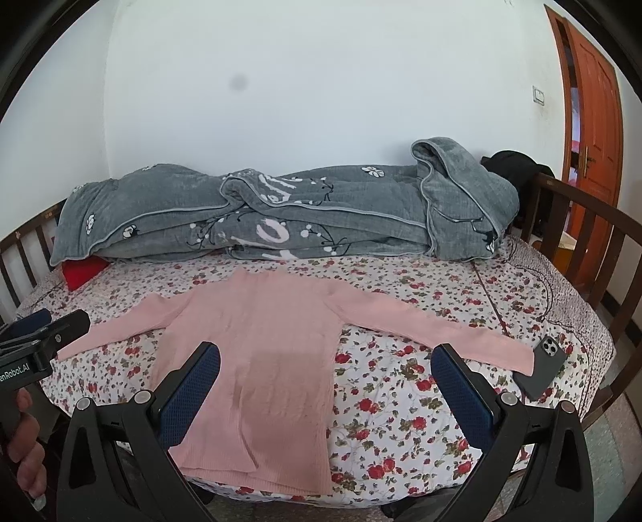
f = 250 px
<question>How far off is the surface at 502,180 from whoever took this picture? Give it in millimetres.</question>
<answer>about 583 millimetres</answer>
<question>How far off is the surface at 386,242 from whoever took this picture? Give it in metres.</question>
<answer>about 0.704 metres</answer>
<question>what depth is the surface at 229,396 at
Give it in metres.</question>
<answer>about 0.314 metres</answer>
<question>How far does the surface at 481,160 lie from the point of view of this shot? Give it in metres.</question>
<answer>about 0.745 metres</answer>
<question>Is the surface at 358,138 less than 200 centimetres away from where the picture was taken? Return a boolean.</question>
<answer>true</answer>
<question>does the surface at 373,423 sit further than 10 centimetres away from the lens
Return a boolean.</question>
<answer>true</answer>
